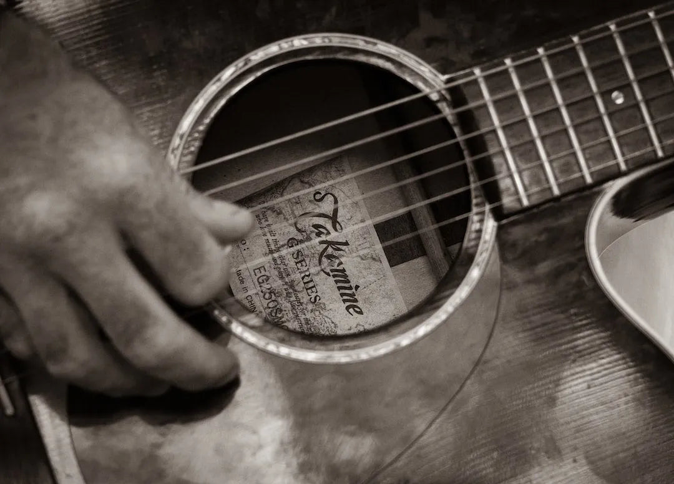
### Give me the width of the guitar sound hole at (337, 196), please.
Around 105 millimeters.

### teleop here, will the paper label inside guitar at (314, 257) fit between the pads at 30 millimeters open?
No.

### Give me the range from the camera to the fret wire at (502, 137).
Around 261 millimeters.

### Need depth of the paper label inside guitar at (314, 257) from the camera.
Around 348 millimeters.

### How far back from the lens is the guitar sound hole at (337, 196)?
Around 351 millimeters.

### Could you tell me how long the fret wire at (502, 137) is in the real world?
Around 47 millimeters.

